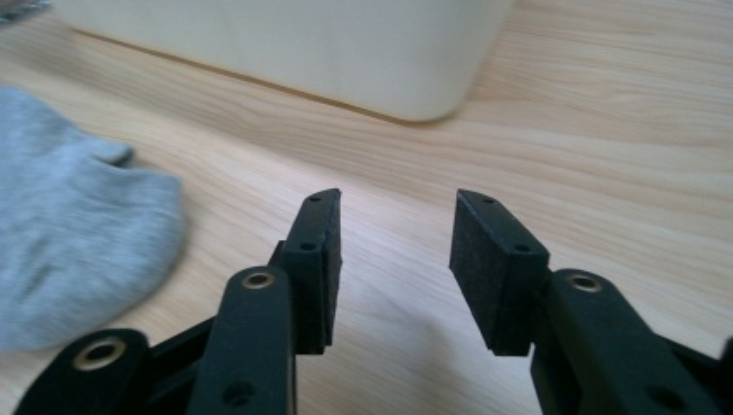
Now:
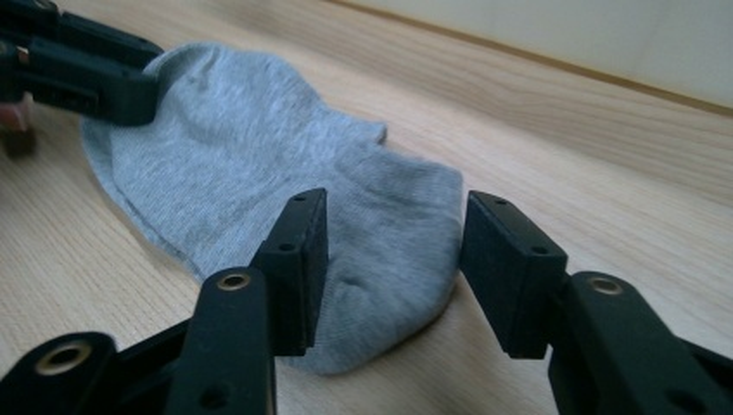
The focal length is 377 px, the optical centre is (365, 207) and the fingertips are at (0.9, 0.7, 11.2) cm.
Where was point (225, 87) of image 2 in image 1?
out of view
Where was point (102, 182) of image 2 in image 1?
out of view
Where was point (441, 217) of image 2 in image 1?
[152, 213]
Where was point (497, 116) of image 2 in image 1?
[241, 136]
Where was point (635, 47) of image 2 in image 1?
[330, 77]
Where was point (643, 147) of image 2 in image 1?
[346, 152]
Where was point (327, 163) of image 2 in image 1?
[65, 179]
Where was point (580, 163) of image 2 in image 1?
[297, 168]
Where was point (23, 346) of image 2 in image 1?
out of view
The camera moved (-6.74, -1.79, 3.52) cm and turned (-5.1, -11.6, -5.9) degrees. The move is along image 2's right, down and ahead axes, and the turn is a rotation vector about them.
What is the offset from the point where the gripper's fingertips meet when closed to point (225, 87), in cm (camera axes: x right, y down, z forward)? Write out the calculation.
Same point in image 1: out of view, so can't triangulate
Depth ≈ 14.9 cm
Right of the camera = (x - centre x) × depth / focal length = (225 - 365) × 14.9 / 377 = -5.5 cm
Down from the camera = (y - centre y) × depth / focal length = (87 - 207) × 14.9 / 377 = -4.7 cm
From the fingertips = (right, down, depth) - fingertips = (-5.5, -4.7, 14.9) - (0.9, 0.7, 11.2) = (-6.4, -5.4, 3.7) cm
Would closing now pinch that exact spot? no
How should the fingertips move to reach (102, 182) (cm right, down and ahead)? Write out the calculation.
Same point in image 1: out of view, so can't triangulate
Depth ≈ 14.8 cm
Right of the camera = (x - centre x) × depth / focal length = (102 - 365) × 14.8 / 377 = -10.3 cm
Down from the camera = (y - centre y) × depth / focal length = (182 - 207) × 14.8 / 377 = -1.0 cm
From the fingertips = (right, down, depth) - fingertips = (-10.3, -1.0, 14.8) - (0.9, 0.7, 11.2) = (-11.2, -1.7, 3.6) cm
Would closing now pinch that exact spot? no
